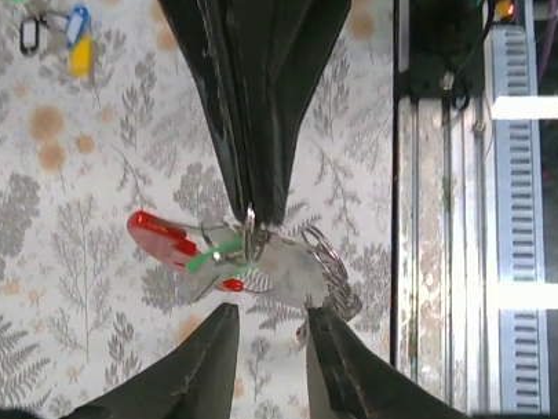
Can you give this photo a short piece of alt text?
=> A dark gripper holds a bunch of metal and colourful items above a surface with a leafy pattern.
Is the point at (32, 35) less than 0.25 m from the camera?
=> no
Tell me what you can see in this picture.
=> I can see dark gripper parts and a blurry bunch of metal, red and green items over a pale surface printed with leaves, with metal rails along the right side.
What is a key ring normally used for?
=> It is normally used to hold keys together so they are easy to carry and harder to lose.
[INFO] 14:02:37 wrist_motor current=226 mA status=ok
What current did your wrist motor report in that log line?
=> 226 mA
